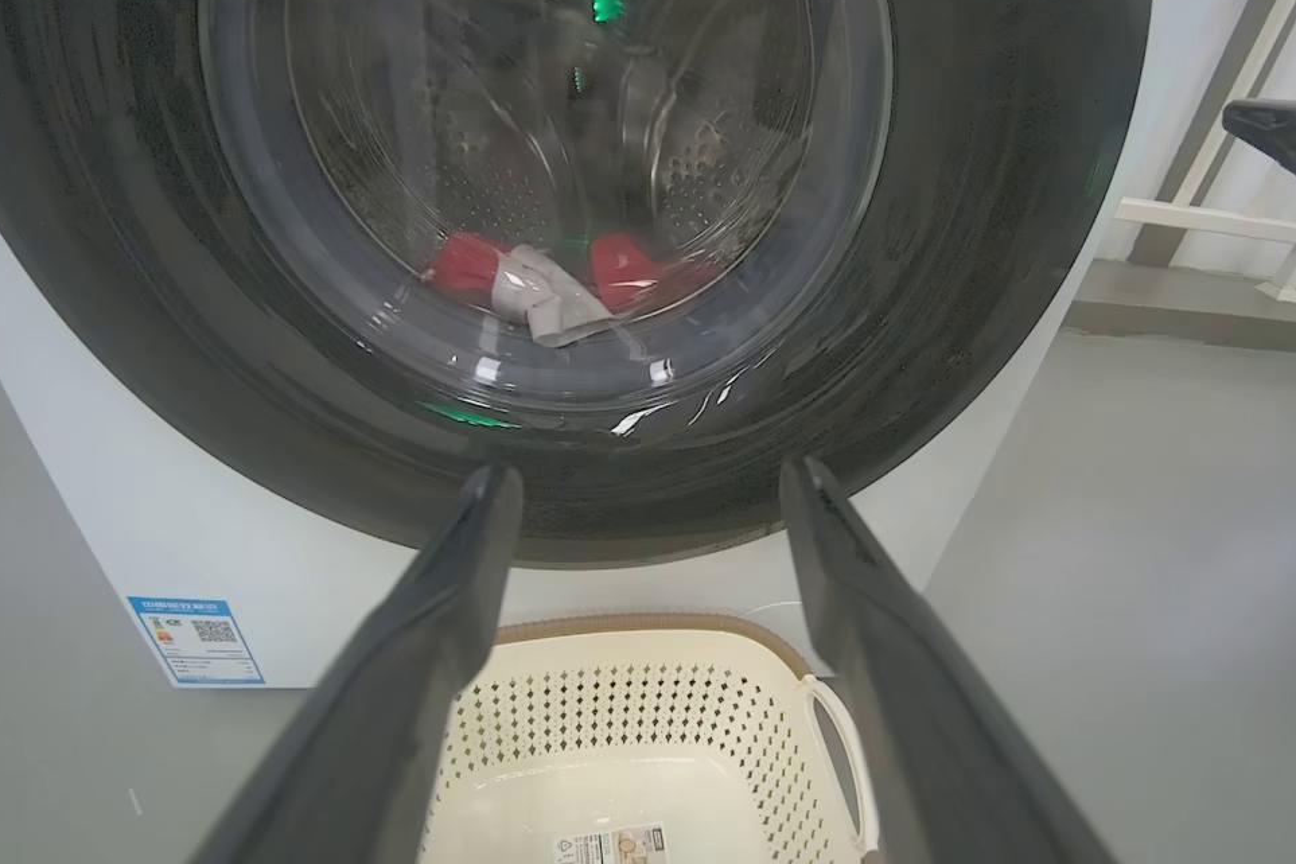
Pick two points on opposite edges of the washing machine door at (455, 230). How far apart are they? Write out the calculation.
True size ≈ 45.3 cm
Endpoints: (2, 230), (1089, 230)
Size in the image = 1089 - 2 = 1087 px
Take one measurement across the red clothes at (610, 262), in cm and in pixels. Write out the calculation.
True size ≈ 4.3 cm
Endpoints: (592, 244), (641, 293)
Size in the image = √((641 - 592)² + (293 - 244)²) = 69 px
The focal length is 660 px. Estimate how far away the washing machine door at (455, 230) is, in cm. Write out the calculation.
Distance from the camera = focal length × true size / size in the image = 660 × 45.3 / 1087 = 27.5 cm
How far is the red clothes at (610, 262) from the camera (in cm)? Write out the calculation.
Distance from the camera = focal length × true size / size in the image = 660 × 4.3 / 69 = 41.1 cm
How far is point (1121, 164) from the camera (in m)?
0.321
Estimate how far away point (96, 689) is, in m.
0.501
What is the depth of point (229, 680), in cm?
48.8
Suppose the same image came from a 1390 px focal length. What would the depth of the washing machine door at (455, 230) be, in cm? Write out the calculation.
Distance from the camera = focal length × true size / size in the image = 1390 × 45.3 / 1087 = 57.9 cm
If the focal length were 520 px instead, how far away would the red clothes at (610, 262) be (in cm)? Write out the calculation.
Distance from the camera = focal length × true size / size in the image = 520 × 4.3 / 69 = 32.4 cm
